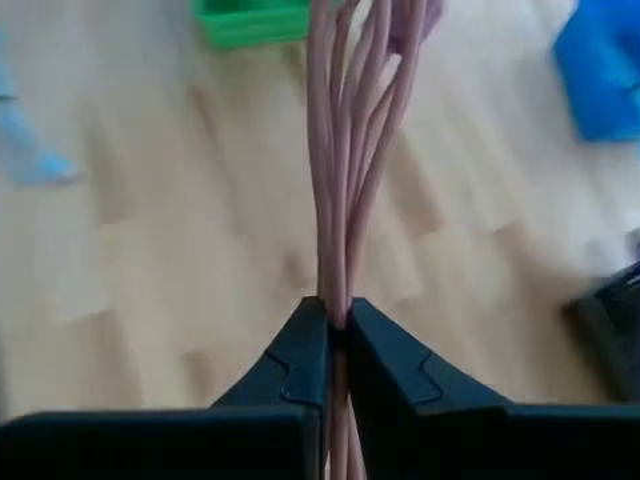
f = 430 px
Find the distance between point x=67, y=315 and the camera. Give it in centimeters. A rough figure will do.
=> Estimated at 34 centimeters.
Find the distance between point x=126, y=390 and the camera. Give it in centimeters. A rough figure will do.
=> Estimated at 33 centimeters.
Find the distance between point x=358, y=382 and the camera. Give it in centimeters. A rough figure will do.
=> Estimated at 9 centimeters.
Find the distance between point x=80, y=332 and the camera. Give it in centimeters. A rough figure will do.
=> Estimated at 34 centimeters.
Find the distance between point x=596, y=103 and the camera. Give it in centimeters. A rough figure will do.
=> Estimated at 46 centimeters.
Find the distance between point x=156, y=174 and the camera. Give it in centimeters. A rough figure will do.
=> Estimated at 38 centimeters.
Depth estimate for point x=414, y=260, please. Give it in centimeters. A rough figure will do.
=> I'd say 41 centimeters.
